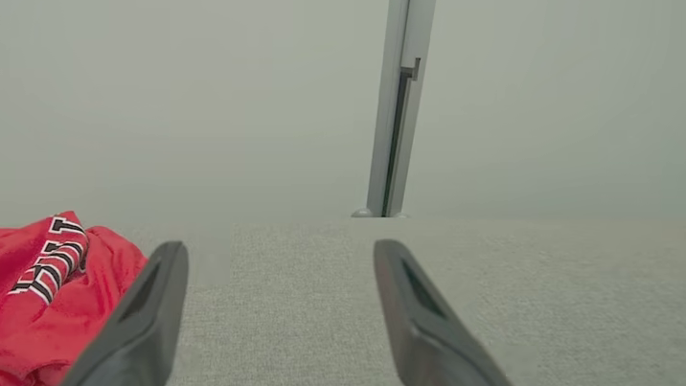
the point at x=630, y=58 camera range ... 0.808 m.
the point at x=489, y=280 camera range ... 0.396 m.
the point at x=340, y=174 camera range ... 0.829 m.
